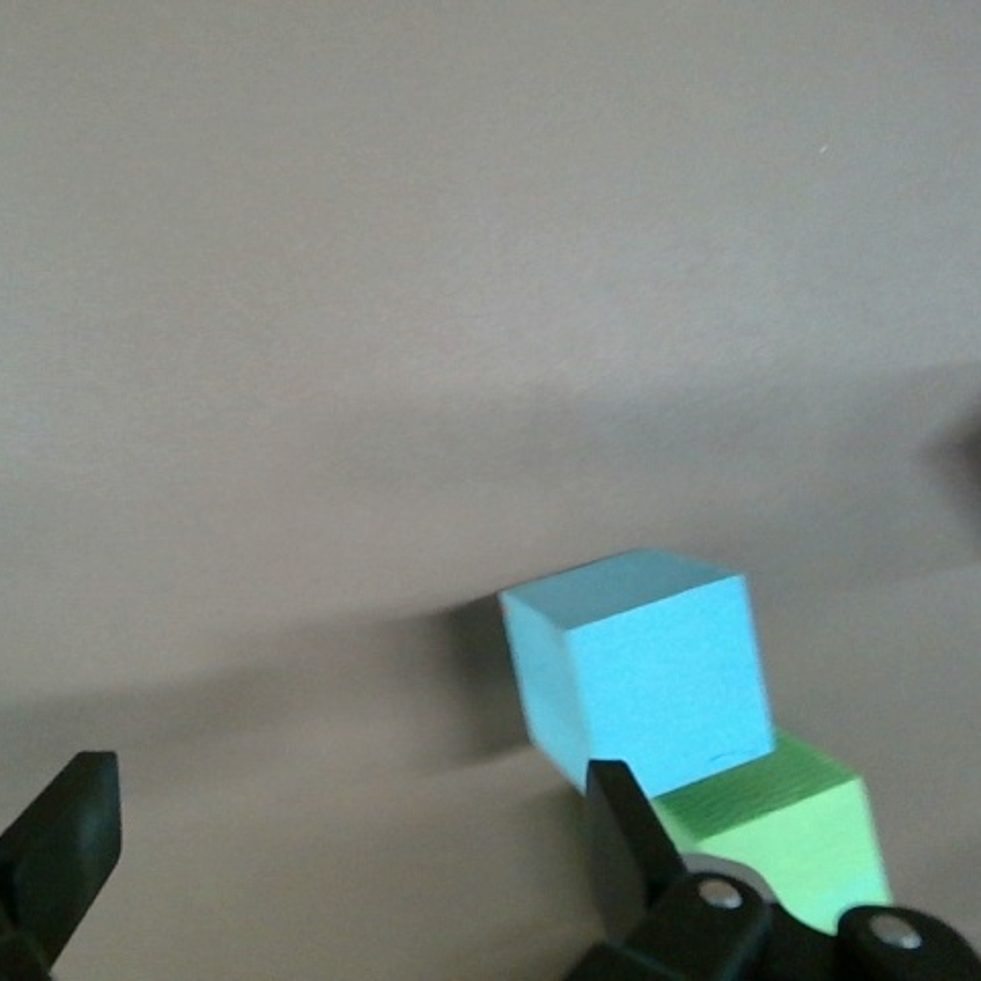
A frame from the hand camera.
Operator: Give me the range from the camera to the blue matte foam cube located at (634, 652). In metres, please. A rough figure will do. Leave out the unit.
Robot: 0.23
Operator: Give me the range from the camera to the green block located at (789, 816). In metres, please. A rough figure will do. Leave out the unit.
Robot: 0.25
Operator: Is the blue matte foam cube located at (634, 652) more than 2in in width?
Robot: Yes.
